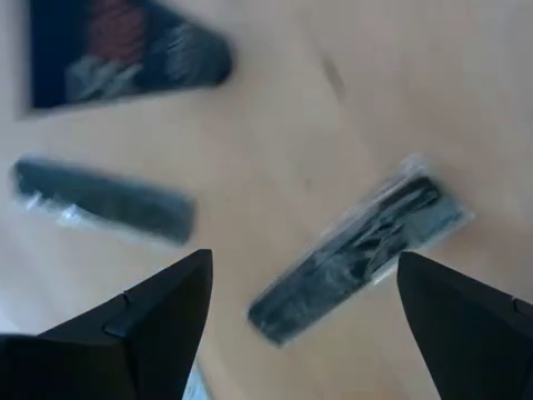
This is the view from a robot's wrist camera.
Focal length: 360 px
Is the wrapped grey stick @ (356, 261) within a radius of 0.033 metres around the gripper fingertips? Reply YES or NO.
NO
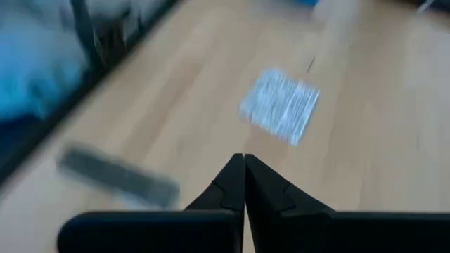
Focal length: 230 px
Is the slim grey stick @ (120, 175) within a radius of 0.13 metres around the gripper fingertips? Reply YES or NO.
NO
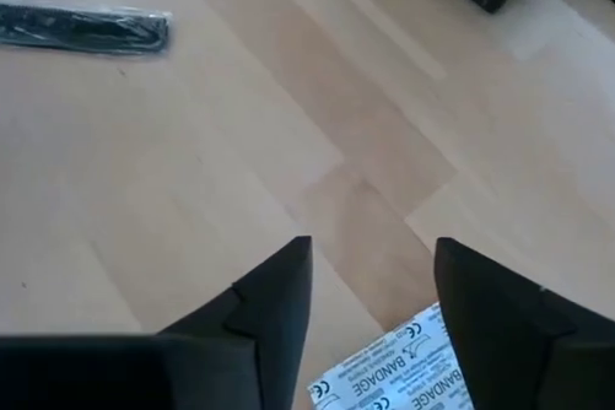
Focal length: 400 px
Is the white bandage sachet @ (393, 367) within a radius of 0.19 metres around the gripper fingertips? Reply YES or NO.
YES
